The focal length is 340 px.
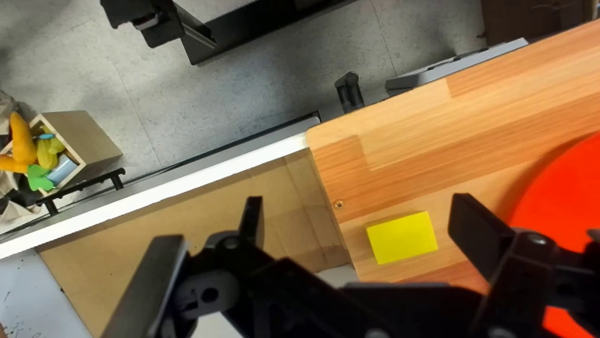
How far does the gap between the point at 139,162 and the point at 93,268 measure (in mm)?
564

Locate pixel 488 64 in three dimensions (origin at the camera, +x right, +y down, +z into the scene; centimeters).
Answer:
(13.1, -7.4, 24.0)

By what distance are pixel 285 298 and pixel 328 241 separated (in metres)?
0.305

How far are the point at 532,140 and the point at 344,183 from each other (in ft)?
0.459

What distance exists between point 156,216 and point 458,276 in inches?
12.17

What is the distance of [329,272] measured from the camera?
14.92 inches

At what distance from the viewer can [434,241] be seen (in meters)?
0.268

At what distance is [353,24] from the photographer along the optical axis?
80.8 cm

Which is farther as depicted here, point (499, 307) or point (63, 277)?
point (63, 277)

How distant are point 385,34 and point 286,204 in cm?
60.3

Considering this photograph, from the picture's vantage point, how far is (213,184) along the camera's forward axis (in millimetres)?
370

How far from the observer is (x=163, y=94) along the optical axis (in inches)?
34.46

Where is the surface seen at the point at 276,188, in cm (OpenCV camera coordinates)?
(-2.6, 2.0, 36.8)

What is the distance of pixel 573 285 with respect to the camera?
0.112 metres

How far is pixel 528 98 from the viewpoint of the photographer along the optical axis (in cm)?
24.5

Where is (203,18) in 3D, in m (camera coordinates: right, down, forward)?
(-0.229, -0.357, 0.807)

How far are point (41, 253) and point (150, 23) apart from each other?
29.1 centimetres

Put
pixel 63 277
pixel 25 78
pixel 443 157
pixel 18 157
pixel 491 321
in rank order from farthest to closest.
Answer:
pixel 25 78 → pixel 18 157 → pixel 63 277 → pixel 443 157 → pixel 491 321

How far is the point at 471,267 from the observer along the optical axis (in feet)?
0.903

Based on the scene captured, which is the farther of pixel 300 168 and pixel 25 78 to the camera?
pixel 25 78

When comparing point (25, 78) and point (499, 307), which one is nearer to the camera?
point (499, 307)

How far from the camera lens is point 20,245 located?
0.328 metres

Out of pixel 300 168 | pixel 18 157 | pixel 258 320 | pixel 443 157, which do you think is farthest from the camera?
pixel 18 157
